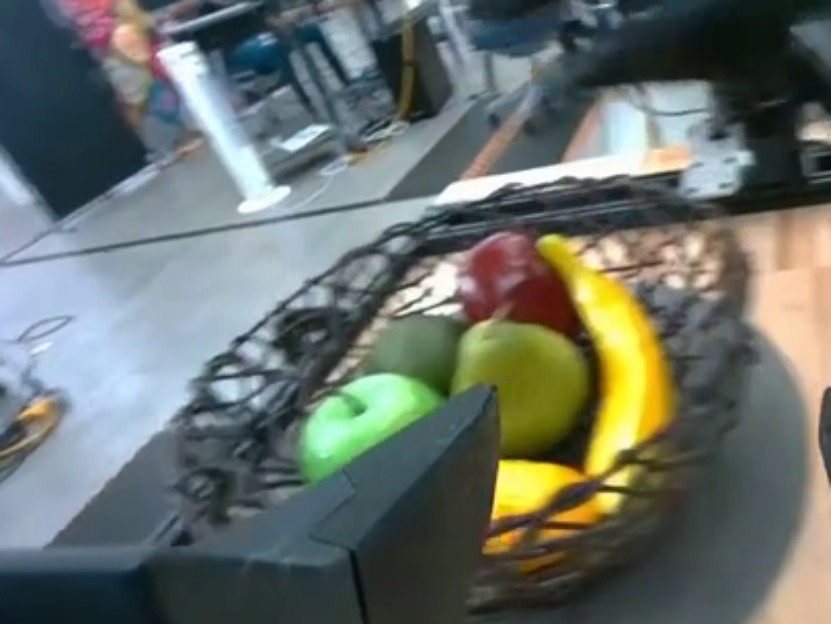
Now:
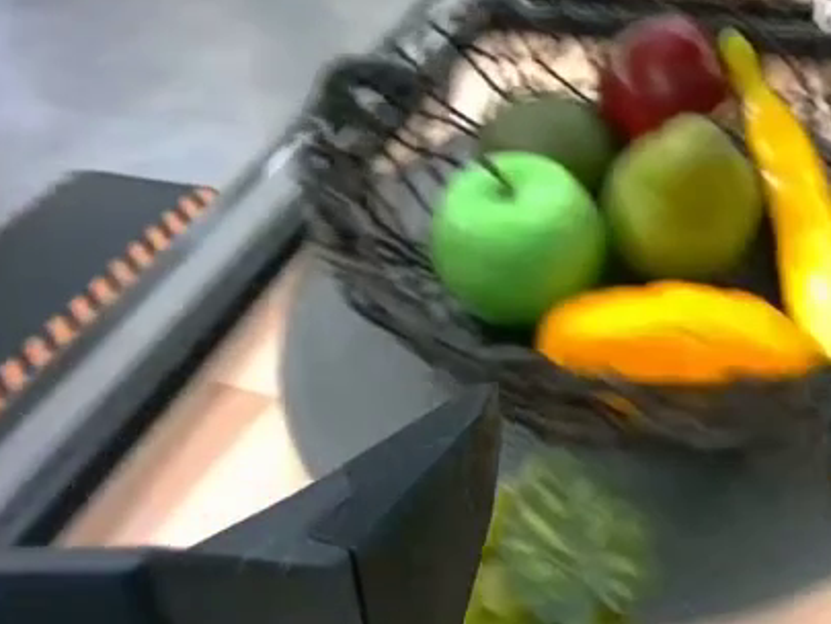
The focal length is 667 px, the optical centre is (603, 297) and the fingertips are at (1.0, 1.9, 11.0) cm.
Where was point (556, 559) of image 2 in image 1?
out of view
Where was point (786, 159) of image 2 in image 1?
[608, 327]
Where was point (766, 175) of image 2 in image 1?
[599, 341]
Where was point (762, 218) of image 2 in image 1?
[592, 383]
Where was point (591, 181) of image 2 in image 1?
[447, 383]
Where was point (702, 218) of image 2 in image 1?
[518, 399]
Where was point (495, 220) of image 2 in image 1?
[345, 437]
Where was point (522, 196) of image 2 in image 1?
[369, 411]
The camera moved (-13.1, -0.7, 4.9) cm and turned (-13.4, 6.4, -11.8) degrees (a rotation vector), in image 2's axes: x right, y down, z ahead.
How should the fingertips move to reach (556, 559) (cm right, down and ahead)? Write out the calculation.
Same point in image 1: out of view, so can't triangulate
Estimated depth ≈ 20.4 cm
Right of the camera = (x - centre x) * depth / focal length = (556 - 603) * 20.4 / 667 = -1.4 cm
Down from the camera = (y - centre y) * depth / focal length = (559 - 297) * 20.4 / 667 = 8.0 cm
From the fingertips = (right, down, depth) - fingertips = (-1.4, 8.0, 20.4) - (1.0, 1.9, 11.0) = (-2.4, 6.1, 9.4) cm
Between the fingers? no
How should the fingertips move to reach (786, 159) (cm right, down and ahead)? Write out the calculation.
Same point in image 1: (608, 327)
Lens distortion: small
With the camera's turn undone = (608, 327) rotated by (13.4, -6.4, 11.8) degrees = (543, 163)
Shift in x = 543 - 786 = -243 px
Pixels from centre = 543 - 603 = -60 px
Depth = (focal length * move right - pixels from centre * move ahead) / shift = (667 * (-13.1) - (-60) * 4.9) / (-243) = (-8737.7 - (-294)) / (-243) = -8443.7 / (-243) = 34.7 cm
Right of the camera = (x - centre x) * depth / focal length = (786 - 603) * 34.7 / 667 = 9.5 cm
Down from the camera = (y - centre y) * depth / focal length = (159 - 297) * 34.7 / 667 = -7.2 cm
From the fingertips = (right, down, depth) - fingertips = (9.5, -7.2, 34.7) - (1.0, 1.9, 11.0) = (8.5, -9.1, 23.7) cm
Between the fingers? no
